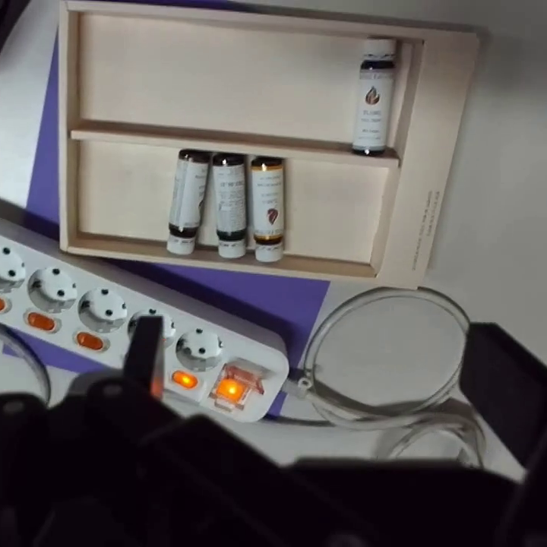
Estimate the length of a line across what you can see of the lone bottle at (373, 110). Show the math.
Actual size: about 8.1 cm
Edge pixels: (369, 154), (381, 38)
Apparent size = sqrt((381 - 369)^2 + (154 - 38)^2) = 117 px
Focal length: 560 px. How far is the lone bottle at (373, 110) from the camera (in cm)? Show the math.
Distance = focal length * actual size / apparent size = 560 * 8.1 / 117 = 38.8 cm
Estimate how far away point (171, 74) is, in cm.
41.6
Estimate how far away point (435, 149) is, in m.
0.412
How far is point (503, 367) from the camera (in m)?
0.139
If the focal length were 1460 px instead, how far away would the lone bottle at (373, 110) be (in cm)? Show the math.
Distance = focal length * actual size / apparent size = 1460 * 8.1 / 117 = 101.1 cm
